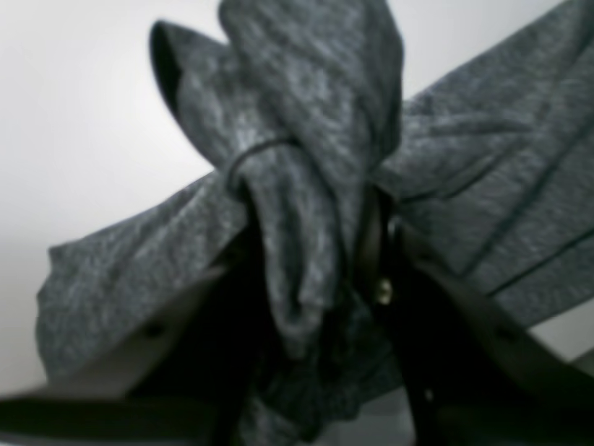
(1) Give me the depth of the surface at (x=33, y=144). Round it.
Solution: 19 centimeters
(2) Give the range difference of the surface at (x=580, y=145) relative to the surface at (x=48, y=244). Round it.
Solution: -5 centimeters
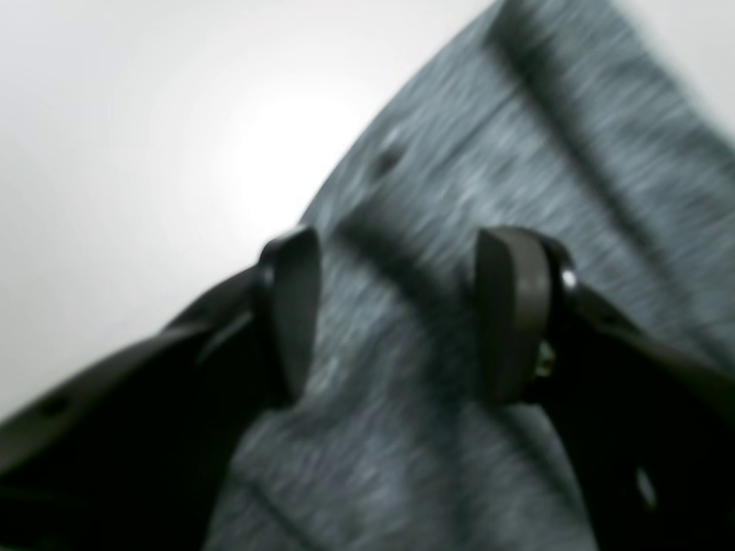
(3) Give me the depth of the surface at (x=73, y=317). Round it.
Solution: 11 centimeters
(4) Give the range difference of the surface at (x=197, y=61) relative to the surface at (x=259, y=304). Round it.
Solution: 4 centimeters
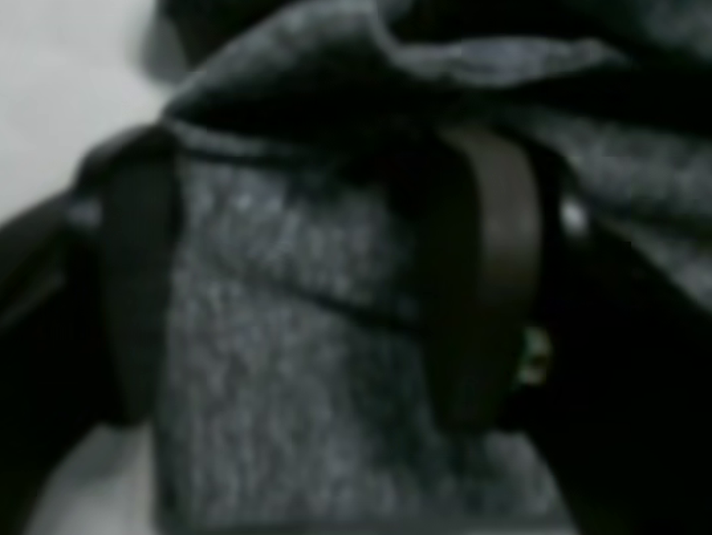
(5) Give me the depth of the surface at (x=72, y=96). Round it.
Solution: 11 centimeters
